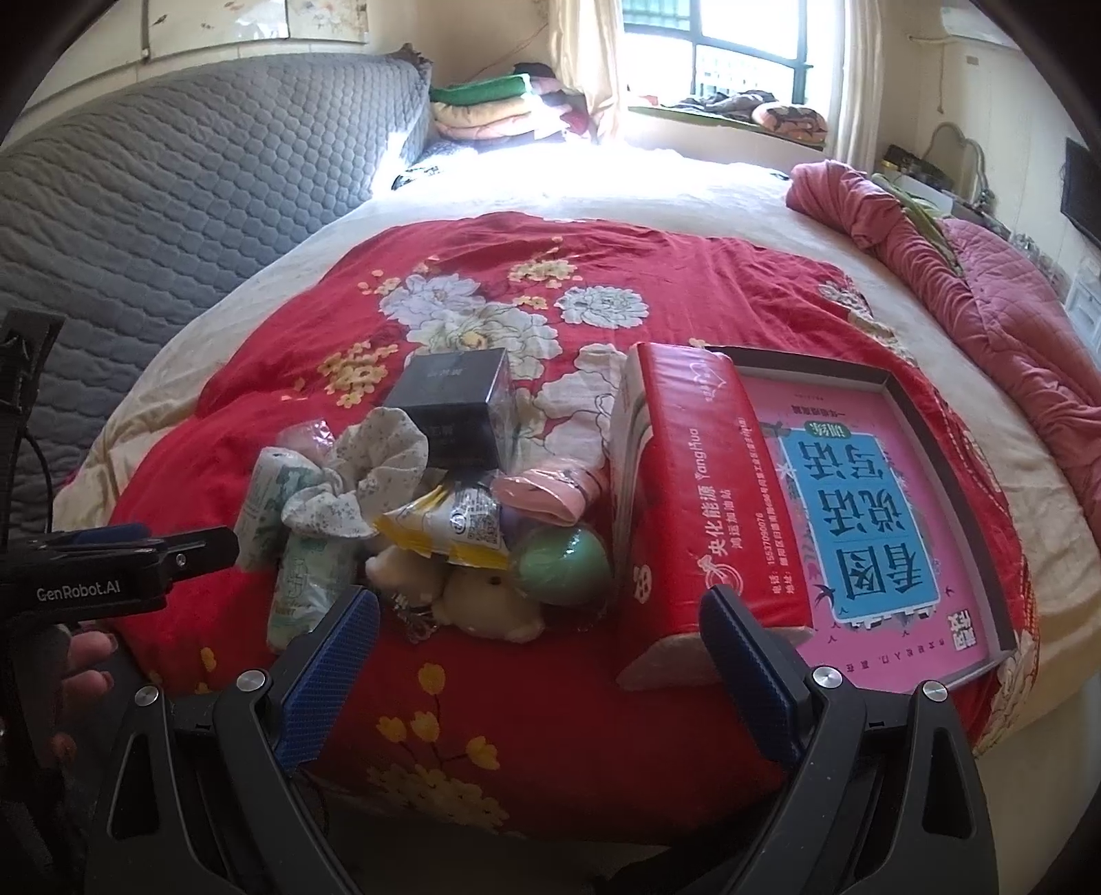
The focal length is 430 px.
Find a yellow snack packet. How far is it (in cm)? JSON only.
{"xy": [447, 522], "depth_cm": 20.2}
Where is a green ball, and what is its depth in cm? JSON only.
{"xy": [565, 569], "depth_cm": 19.6}
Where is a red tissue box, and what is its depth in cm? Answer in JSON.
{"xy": [709, 496], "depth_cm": 17.4}
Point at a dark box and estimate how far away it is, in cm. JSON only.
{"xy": [455, 405], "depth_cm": 25.4}
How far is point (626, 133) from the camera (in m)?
2.071
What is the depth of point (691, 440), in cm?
19.4
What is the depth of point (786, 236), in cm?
68.1
